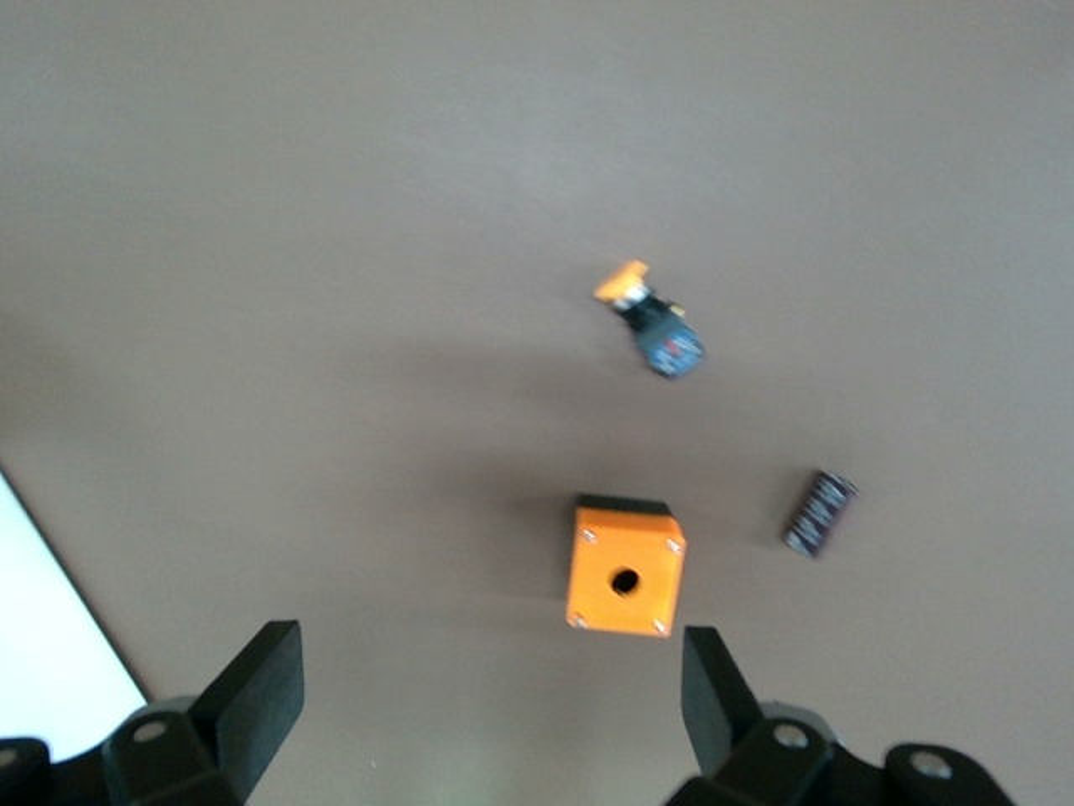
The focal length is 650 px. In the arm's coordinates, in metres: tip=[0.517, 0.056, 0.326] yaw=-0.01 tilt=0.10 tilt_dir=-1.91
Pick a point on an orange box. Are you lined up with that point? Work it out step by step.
Orange box: pixel (628, 566)
Spot straight below the gripper: (536, 393)
Gap right in the image ~ 0.063 m
Gap up in the image ~ -0.110 m
Image right, in the arm's axes = (cos(yaw), sin(yaw)) = (cos(-0.01), sin(-0.01)) = (1.000, -0.010)
Image up, in the arm's axes = (-sin(yaw), cos(yaw)) = (0.010, 1.000)
Move = gap right * image right + gap up * image up = 0.063 * (1.000, -0.010) + (-0.110) * (0.010, 1.000) = (0.062, -0.111) m
Target = tip + move = (0.517, 0.056) + (0.062, -0.111) = (0.579, -0.055) m
Distance to move = sqrt(0.062**2 + (-0.111)**2) = 0.127 m
Lined up (within 0.02 m)? 0.127 >= 0.02, so no
